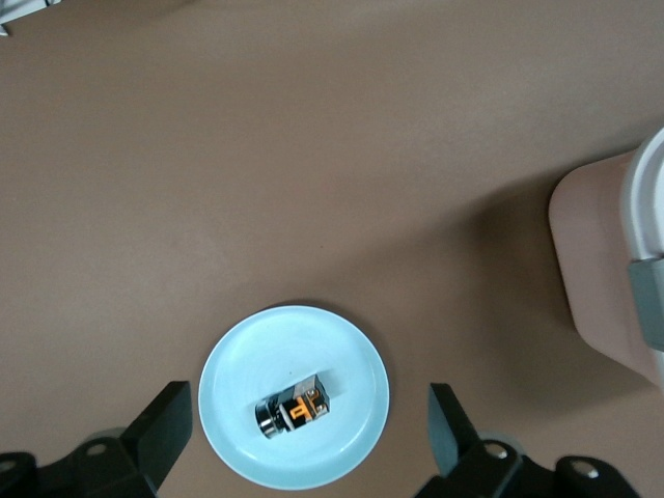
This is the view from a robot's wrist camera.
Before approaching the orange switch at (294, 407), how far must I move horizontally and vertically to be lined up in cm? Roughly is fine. Roughly 3 centimetres left and 10 centimetres down.
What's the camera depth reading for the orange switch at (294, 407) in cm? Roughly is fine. About 37 centimetres from the camera.
